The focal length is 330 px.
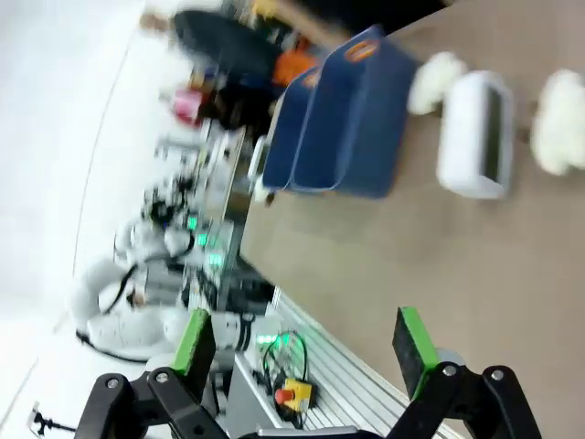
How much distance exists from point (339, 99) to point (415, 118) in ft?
0.68

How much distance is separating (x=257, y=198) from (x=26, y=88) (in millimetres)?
5389

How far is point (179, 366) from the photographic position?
0.387 ft

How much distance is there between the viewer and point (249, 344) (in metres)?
1.06

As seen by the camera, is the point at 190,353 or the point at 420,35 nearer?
the point at 190,353

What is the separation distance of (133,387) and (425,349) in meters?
0.12

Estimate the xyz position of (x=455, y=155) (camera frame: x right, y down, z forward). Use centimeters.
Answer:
(16.5, -7.1, 30.4)

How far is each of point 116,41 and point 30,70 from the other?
1.58m

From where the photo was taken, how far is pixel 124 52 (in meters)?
4.46

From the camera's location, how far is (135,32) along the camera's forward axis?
4.51 m

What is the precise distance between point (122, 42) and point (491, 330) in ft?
19.72

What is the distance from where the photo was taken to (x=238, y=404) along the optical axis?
120.5 centimetres

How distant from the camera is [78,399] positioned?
270.1 centimetres

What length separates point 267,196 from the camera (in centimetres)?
104.1

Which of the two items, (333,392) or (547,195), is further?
(333,392)

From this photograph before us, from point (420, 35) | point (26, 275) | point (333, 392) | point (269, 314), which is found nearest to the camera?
point (420, 35)

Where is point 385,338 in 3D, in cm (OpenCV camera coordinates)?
(13.3, 16.3, 44.7)

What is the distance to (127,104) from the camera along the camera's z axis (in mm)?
4685

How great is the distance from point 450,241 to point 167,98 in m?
5.55

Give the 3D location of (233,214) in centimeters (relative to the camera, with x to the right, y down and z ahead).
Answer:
(-46.4, -8.9, 254.7)

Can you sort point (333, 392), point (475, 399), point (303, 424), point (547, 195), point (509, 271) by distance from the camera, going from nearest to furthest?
point (475, 399) < point (547, 195) < point (509, 271) < point (333, 392) < point (303, 424)

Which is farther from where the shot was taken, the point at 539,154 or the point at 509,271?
the point at 509,271

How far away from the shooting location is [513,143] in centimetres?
30.8
